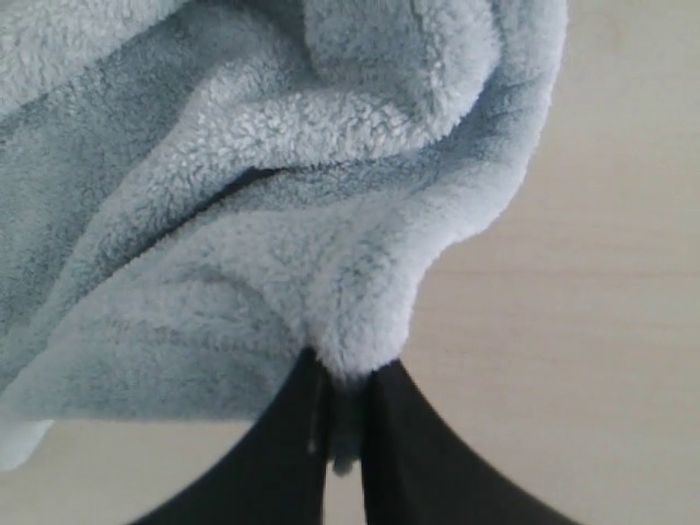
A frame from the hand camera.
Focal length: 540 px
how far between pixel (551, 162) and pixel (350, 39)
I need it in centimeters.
7.1 cm
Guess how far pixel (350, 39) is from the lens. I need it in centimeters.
13.7 cm
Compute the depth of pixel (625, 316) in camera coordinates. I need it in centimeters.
16.3 cm
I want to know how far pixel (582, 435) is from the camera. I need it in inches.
6.7 in
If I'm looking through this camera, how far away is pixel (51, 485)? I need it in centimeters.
21.9 cm
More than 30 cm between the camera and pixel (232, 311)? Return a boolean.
false
